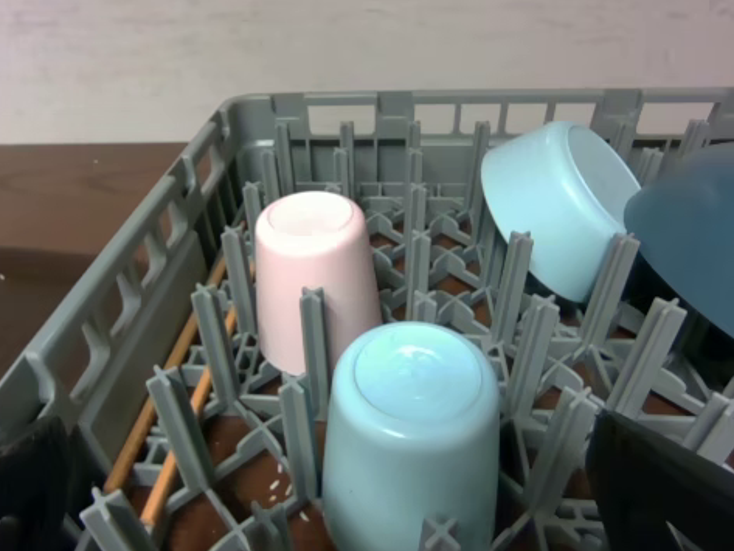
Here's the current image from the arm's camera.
Looking through the camera, the surface at column 675, row 149 is about 46.0 cm away.
Out of the surface at column 531, row 137 and the surface at column 317, row 331, the one further from the camera is the surface at column 531, row 137.
The distance from the camera to the surface at column 719, row 387 is 29.4 cm.
The surface at column 65, row 190 lies at roughly 51.8 cm from the camera.
